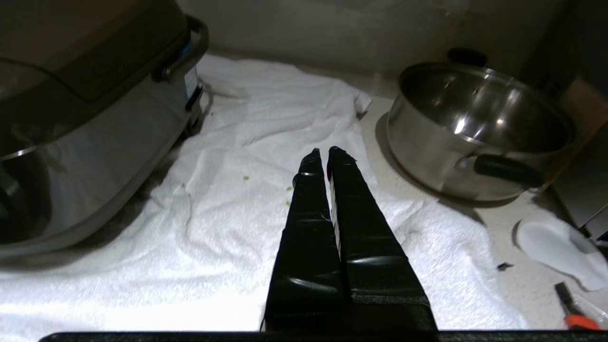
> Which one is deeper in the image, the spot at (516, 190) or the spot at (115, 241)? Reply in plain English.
The spot at (516, 190) is farther.
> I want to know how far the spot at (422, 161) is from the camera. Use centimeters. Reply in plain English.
I'd say 40.2 cm.
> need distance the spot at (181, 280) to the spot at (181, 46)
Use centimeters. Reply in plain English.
Looks like 25.1 cm.
